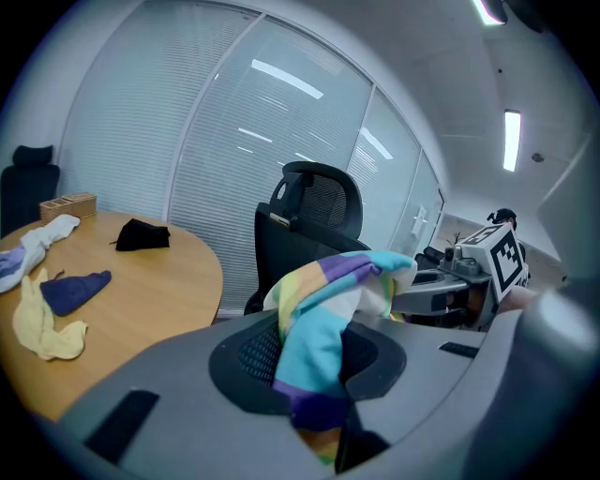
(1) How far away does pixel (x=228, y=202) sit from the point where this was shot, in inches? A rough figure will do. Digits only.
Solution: 31
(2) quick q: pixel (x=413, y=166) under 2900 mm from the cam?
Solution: Yes.
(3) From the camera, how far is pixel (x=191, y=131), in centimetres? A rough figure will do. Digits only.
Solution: 54
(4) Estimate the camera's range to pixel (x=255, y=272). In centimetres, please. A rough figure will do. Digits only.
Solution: 101
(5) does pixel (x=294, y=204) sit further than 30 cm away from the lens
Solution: Yes.
